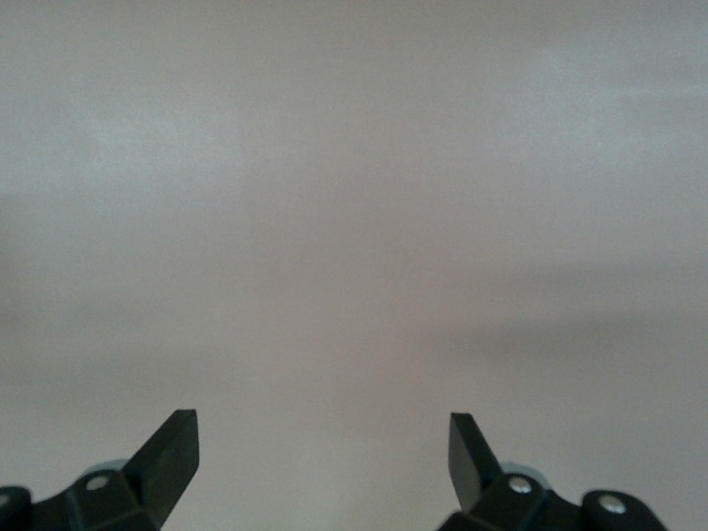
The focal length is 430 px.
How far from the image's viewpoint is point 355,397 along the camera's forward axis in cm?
55.5

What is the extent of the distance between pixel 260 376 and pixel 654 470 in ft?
1.752

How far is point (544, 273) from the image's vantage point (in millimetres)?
525

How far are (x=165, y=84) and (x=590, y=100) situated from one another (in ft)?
1.626

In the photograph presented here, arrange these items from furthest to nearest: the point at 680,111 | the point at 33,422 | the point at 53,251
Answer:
the point at 33,422 → the point at 53,251 → the point at 680,111

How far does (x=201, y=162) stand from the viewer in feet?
1.678

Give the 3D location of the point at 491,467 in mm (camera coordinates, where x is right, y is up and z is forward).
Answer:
(36, -54, 115)

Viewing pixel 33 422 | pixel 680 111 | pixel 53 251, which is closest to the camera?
pixel 680 111

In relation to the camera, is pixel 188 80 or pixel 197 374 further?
pixel 197 374

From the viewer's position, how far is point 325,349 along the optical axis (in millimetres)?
545

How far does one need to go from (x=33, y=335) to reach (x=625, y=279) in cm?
75.5

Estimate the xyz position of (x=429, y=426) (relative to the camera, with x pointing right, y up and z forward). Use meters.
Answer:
(0.096, -0.209, 0.559)

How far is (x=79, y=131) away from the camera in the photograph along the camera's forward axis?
50.8 centimetres

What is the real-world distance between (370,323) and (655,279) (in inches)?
14.05

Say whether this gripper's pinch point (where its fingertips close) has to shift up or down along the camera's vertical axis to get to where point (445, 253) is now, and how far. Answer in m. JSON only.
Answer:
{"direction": "up", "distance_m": 0.076}

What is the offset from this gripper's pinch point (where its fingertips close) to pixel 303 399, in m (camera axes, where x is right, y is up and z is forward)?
(-0.058, -0.113, 0.393)

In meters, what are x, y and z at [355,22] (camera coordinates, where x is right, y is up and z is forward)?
(-0.001, 0.278, 0.483)

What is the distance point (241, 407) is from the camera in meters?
0.560

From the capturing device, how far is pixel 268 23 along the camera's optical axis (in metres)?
0.485

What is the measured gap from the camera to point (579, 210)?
0.512 m

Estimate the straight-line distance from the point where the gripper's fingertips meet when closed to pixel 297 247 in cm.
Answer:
37.7

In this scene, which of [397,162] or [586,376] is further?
[586,376]

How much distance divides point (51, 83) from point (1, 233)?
196 millimetres

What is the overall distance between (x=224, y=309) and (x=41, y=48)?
37.0 centimetres

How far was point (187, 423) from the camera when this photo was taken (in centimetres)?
14.1

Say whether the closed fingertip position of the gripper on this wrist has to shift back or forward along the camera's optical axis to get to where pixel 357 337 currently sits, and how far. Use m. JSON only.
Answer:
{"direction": "forward", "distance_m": 0.379}
